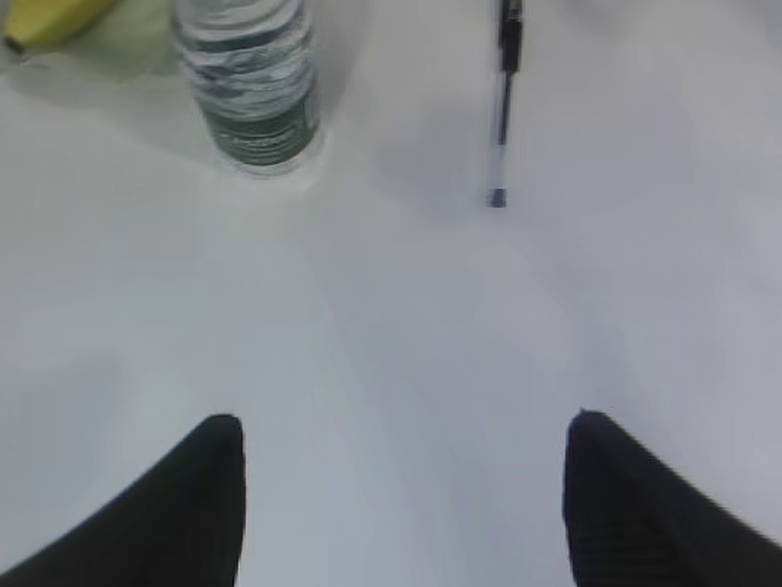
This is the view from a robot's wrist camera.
Taking horizontal pixel position as a number rising toward the right, does the loose pen at (508, 83) score lower than the bottle at (255, 74)?
no
Reading the image from its right edge, does the loose pen at (508, 83) come later than the bottle at (255, 74)?
no
